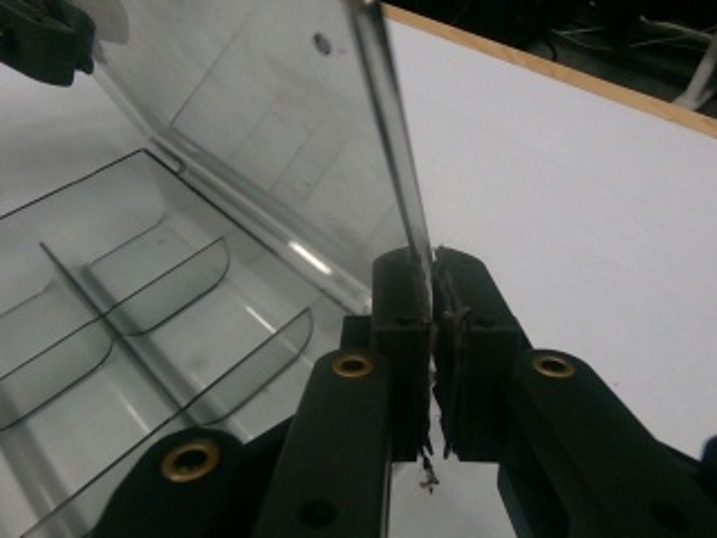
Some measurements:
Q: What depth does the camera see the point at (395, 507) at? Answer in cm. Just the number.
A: 17.0
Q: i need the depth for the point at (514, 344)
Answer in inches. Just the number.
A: 2.9
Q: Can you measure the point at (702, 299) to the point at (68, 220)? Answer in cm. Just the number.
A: 33.0
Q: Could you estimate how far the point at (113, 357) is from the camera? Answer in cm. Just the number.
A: 21.3
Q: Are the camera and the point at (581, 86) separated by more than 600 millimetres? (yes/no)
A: No.
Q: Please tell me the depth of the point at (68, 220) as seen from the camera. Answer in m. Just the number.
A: 0.276
